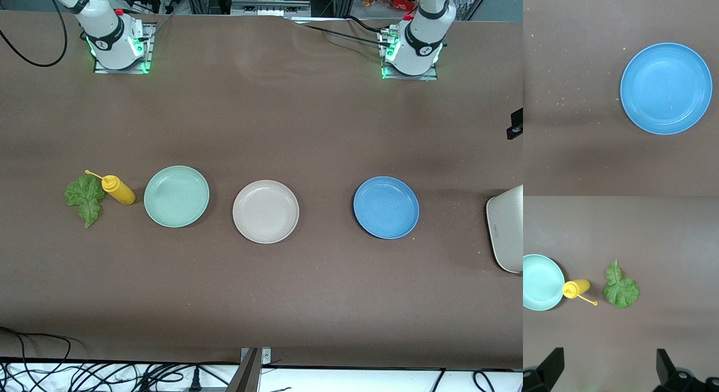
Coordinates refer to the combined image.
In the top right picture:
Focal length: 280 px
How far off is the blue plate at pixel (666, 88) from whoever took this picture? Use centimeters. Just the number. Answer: 60.3
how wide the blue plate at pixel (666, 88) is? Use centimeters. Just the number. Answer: 19.9
